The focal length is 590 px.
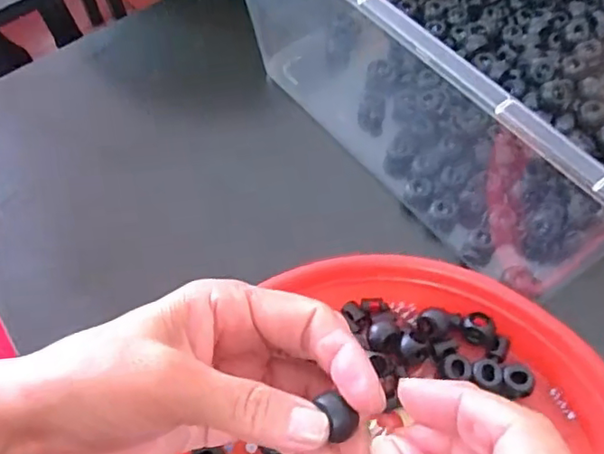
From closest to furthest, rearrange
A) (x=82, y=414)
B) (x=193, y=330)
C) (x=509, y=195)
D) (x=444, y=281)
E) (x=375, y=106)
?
(x=82, y=414) → (x=193, y=330) → (x=444, y=281) → (x=509, y=195) → (x=375, y=106)

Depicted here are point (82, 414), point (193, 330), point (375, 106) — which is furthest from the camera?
point (375, 106)

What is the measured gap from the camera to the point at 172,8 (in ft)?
1.555

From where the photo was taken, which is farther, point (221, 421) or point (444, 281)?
point (444, 281)

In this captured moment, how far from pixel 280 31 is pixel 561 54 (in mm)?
202

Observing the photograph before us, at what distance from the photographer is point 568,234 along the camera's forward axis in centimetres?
34.6

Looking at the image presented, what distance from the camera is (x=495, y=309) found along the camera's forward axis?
0.315m

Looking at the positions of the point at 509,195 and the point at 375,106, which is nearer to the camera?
the point at 509,195

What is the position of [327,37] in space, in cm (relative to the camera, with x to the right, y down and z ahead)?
(1.8, -13.8, 44.1)

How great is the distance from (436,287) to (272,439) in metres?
0.152

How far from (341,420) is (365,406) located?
12mm

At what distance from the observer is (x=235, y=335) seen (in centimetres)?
23.0

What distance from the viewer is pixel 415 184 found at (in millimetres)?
366

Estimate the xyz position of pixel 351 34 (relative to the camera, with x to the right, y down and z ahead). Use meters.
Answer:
(0.035, -0.136, 0.430)

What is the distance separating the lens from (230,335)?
229 millimetres

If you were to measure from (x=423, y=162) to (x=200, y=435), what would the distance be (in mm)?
222

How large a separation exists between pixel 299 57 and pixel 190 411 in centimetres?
31.7

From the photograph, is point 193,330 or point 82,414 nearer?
point 82,414

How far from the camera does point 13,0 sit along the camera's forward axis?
496 millimetres

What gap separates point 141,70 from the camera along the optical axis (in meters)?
0.456

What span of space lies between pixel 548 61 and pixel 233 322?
29.9 centimetres

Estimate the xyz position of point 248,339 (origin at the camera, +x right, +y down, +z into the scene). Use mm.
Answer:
(-21, 45, 233)

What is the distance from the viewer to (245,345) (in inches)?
9.22
